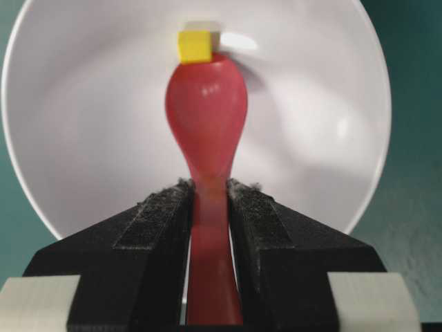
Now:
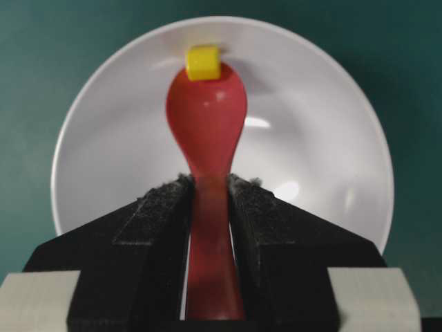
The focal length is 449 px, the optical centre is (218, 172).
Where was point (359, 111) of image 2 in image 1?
[359, 33]
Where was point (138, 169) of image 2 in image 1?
[104, 91]
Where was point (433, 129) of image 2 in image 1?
[436, 47]
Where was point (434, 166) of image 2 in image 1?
[432, 89]
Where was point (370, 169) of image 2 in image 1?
[365, 102]
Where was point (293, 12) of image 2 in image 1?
out of view
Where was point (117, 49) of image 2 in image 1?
out of view
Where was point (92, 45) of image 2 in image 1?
out of view
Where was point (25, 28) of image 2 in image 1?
out of view
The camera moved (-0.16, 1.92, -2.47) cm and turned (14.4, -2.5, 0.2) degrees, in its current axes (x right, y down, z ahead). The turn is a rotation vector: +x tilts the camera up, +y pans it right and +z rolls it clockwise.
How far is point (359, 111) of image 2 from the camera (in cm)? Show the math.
Match in image 1: (359, 33)
Lens distortion: small
With the camera's turn undone = (359, 33) rotated by (-14.4, 2.5, -0.2) degrees = (374, 148)
Disparity in y = 148 − 111 = 37 px
Pixels from centre = 148 − 172 = -24 px
Depth = (focal length × move down − pixels from centre × move ahead) / disparity = (449 × 1.92 − (-24) × (-2.47)) / 37 = (862.08 − 59.28) / 37 = 802.8 / 37 = 21.7 cm
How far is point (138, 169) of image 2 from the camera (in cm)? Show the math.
Match in image 1: (104, 91)
Lens distortion: small
With the camera's turn undone = (104, 91) rotated by (-14.4, 2.5, -0.2) degrees = (126, 205)
Disparity in y = 205 − 169 = 36 px
Pixels from centre = 205 − 172 = 33 px
Depth = (focal length × move down − pixels from centre × move ahead) / disparity = (449 × 1.92 − 33 × (-2.47)) / 36 = (862.08 − (-81.51)) / 36 = 943.59 / 36 = 26.2 cm
